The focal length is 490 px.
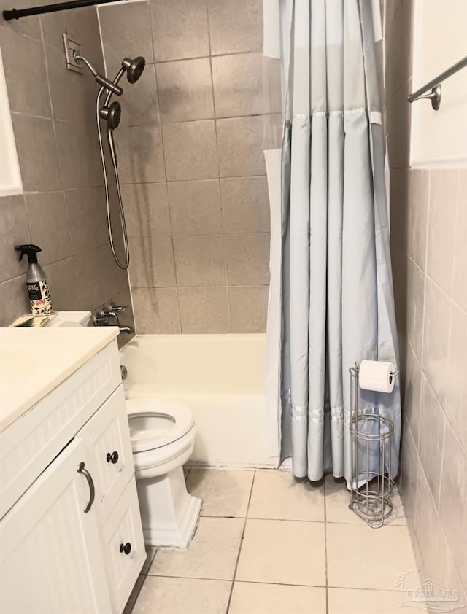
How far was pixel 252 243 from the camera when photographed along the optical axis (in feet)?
8.32

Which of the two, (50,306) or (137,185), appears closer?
(50,306)

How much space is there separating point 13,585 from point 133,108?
2.19 m

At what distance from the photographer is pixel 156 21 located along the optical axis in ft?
7.74

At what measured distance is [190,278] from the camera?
8.67 feet

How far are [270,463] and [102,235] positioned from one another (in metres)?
1.33

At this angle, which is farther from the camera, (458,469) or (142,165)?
(142,165)

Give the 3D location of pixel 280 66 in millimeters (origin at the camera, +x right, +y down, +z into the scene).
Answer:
(156, -795, 1631)

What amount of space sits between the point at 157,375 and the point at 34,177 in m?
1.23

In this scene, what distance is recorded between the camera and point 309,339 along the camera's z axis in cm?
175

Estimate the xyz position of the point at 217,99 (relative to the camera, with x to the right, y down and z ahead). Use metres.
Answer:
(-0.08, -1.01, 2.39)

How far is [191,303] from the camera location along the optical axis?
2682 mm

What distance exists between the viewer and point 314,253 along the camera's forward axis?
1679mm

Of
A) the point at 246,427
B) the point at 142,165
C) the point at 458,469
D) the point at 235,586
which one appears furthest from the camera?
the point at 142,165

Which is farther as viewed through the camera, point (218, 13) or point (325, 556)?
point (218, 13)

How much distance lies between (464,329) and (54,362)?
0.90m

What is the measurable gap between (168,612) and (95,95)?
2175 mm

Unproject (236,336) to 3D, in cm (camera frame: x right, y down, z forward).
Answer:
(1, 16, 266)

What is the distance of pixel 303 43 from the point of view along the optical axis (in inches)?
60.3

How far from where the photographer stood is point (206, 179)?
8.20 ft

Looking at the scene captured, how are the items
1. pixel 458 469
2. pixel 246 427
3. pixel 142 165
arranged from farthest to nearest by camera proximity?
1. pixel 142 165
2. pixel 246 427
3. pixel 458 469

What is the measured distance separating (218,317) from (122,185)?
2.82 feet

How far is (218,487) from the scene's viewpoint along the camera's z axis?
202 centimetres
